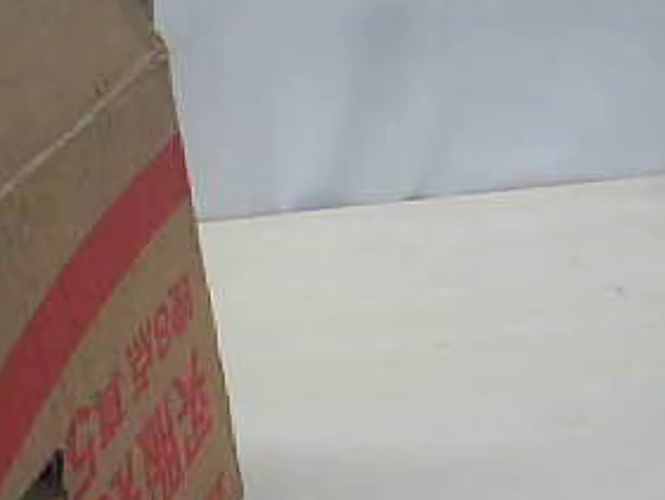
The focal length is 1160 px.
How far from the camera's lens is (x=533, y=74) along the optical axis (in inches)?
26.55

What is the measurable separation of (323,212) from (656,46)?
0.20 m

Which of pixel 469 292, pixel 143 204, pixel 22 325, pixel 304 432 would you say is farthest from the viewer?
pixel 469 292

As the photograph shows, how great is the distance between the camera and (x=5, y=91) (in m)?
0.26

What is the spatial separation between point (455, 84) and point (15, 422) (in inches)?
18.08

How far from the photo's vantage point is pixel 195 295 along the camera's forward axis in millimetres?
369

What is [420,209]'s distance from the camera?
0.68 metres

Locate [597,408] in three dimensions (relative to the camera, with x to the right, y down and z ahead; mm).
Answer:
(108, 65, 488)

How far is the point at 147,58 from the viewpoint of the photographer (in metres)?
0.33

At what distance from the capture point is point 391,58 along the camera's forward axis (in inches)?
26.02

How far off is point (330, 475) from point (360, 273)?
0.17m

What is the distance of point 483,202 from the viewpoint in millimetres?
680

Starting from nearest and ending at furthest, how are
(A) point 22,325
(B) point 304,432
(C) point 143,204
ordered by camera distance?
(A) point 22,325 < (C) point 143,204 < (B) point 304,432

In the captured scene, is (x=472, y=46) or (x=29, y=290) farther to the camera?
(x=472, y=46)

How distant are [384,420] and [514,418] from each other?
0.05m

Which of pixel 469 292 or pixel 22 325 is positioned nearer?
pixel 22 325

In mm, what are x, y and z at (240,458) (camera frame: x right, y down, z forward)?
(-37, 84, 463)

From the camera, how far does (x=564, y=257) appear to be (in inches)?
24.10

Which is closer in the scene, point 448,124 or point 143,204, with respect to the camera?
point 143,204

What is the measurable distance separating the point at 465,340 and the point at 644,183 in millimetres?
205

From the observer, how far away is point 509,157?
0.70 meters

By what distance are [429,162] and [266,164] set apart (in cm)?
9.5

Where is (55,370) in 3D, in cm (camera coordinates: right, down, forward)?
(-6.6, 2.9, 27.2)
